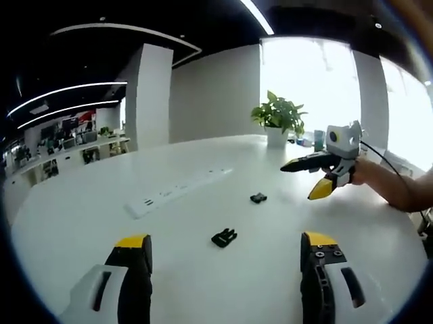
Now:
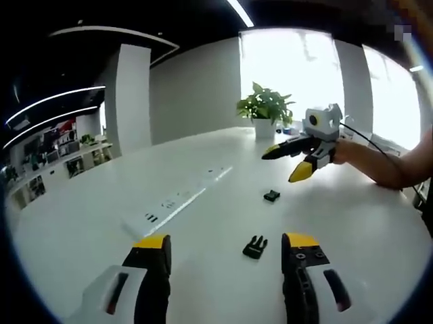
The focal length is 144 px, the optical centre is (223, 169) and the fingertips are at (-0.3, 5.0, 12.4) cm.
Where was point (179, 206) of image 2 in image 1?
[175, 196]
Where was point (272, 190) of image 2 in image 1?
[260, 193]
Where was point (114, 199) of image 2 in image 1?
[121, 185]
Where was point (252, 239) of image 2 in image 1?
[223, 230]
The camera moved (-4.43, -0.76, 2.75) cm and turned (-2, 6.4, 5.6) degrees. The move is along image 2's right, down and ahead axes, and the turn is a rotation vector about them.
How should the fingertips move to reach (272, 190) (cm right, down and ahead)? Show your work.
Match in image 1: (260, 193)
Lens distortion: small
Corrected for the turn = (260, 193) rotated by (2, -6.4, -5.6) degrees = (245, 185)
Parallax in x = 245 − 272 = -27 px
Pixels from centre = 245 − 223 = 22 px
Depth = (focal length × move right − pixels from centre × move ahead) ÷ parallax = (144 × (-4.43) − 22 × 2.75) ÷ (-27) = (-637.92 − 60.5) ÷ (-27) = -698.42 ÷ (-27) = 25.9 cm
Right of the camera ≈ 9.3 cm
Down from the camera ≈ 4.0 cm
From the fingertips = (right, down, depth) − fingertips = (9.3, 4.0, 25.9) − (-0.3, 5.0, 12.4) = (9.6, -1.0, 13.5) cm
Between the fingers? no
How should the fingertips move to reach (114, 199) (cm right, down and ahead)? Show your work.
Match in image 1: (121, 185)
Lens distortion: too large to triangulate
Depth by eye ≈ 23.6 cm
Right of the camera ≈ -23.3 cm
Down from the camera ≈ 6.4 cm
From the fingertips = (right, down, depth) − fingertips = (-23.3, 6.4, 23.6) − (-0.3, 5.0, 12.4) = (-23.0, 1.4, 11.2) cm
Between the fingers? no
